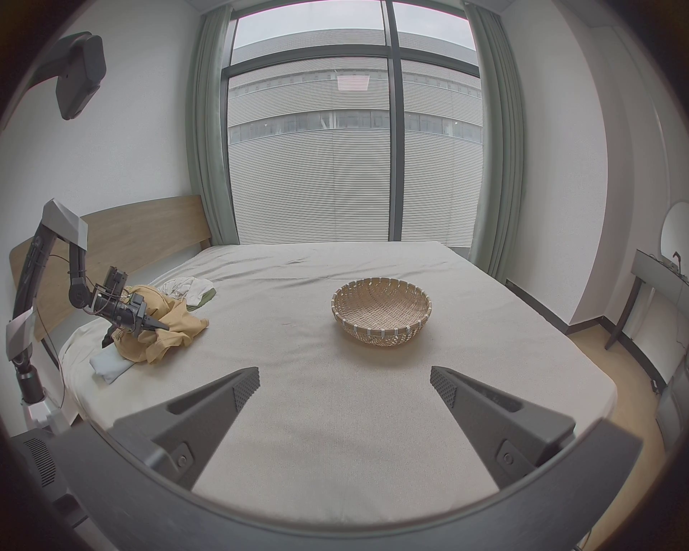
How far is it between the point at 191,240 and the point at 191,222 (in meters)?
0.15

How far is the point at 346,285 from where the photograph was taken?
0.58 metres

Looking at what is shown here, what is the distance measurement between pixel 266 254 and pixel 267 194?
0.60 metres

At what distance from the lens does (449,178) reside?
1.22m

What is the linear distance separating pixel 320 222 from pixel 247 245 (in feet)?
2.05

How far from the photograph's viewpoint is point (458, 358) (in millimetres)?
372

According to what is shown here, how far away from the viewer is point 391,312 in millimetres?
565

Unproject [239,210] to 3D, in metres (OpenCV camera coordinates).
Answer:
(-0.909, -0.575, 1.440)

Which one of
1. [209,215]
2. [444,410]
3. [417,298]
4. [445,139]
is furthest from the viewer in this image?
[209,215]

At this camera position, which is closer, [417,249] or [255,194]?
[417,249]

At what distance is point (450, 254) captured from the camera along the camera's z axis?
1096 mm

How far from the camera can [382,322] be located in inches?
20.55

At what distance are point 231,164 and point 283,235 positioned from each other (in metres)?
0.80

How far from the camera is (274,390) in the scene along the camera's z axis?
0.33m

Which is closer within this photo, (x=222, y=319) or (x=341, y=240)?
(x=222, y=319)

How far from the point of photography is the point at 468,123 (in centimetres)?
102.1

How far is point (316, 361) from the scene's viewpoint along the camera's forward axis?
0.40 meters

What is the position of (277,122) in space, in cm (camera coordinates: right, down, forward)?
(-53.7, -123.1, 117.5)

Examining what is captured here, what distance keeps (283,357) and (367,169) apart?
1416 mm

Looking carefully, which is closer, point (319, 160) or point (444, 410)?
point (444, 410)

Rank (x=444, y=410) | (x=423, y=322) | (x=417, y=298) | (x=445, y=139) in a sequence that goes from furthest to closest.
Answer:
(x=445, y=139) → (x=417, y=298) → (x=423, y=322) → (x=444, y=410)

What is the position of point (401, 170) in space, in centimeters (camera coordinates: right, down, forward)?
(41.6, -77.8, 121.9)

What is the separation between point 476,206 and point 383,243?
0.87m
